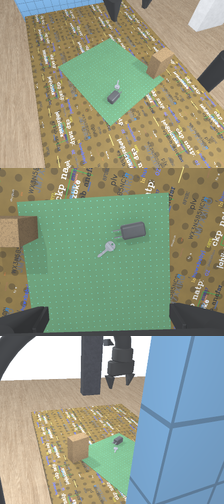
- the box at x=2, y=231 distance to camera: 31.5 cm.
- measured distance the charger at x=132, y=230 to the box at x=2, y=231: 20.8 cm.
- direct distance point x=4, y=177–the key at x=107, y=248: 22.4 cm.
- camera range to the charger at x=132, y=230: 39.5 cm.
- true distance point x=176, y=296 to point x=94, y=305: 16.8 cm.
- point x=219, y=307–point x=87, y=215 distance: 33.0 cm.
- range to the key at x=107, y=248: 42.3 cm.
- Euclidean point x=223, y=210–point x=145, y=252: 16.8 cm.
